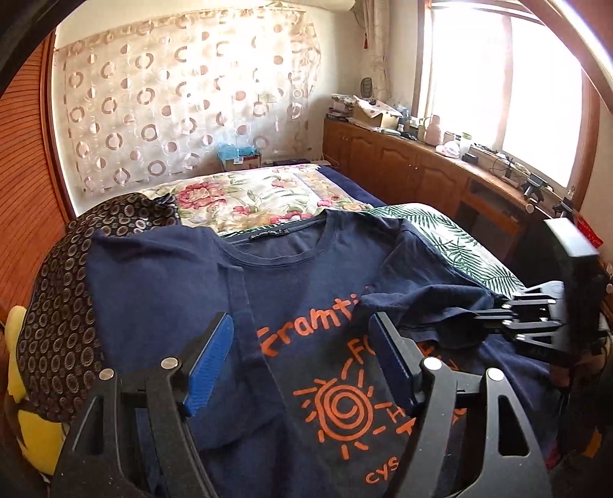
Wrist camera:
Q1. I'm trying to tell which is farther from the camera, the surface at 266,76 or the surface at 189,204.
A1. the surface at 266,76

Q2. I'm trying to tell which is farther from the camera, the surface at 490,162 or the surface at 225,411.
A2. the surface at 490,162

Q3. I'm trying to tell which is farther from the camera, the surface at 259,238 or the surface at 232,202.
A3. the surface at 232,202

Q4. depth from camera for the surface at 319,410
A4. 15.9 centimetres

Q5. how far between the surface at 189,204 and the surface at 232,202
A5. 20.6 centimetres

